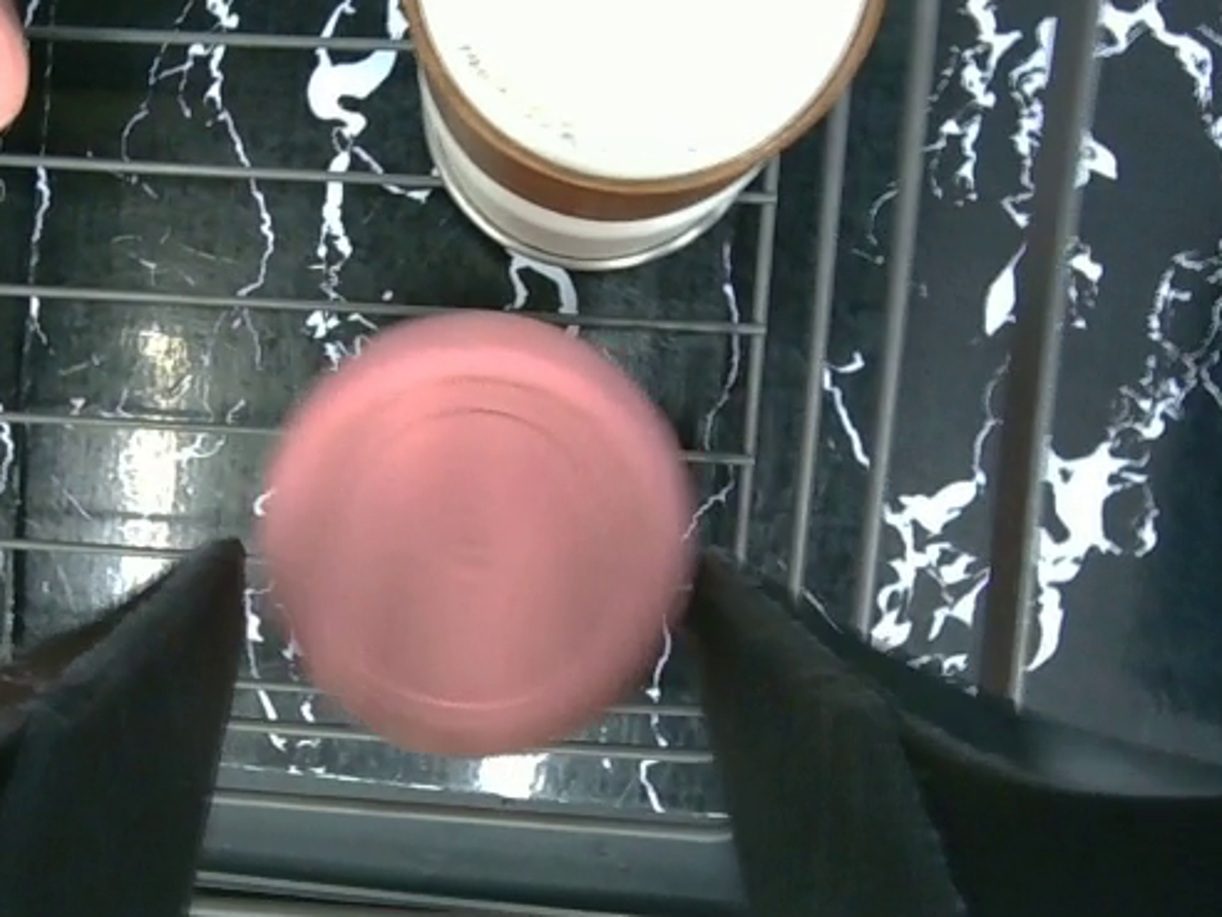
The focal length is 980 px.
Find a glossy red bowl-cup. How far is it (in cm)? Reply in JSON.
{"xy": [478, 508], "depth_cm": 11.7}
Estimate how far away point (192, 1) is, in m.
0.244
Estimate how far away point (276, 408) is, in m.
0.251
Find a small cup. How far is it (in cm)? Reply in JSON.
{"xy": [639, 13], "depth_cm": 13.6}
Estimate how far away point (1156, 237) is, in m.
0.241
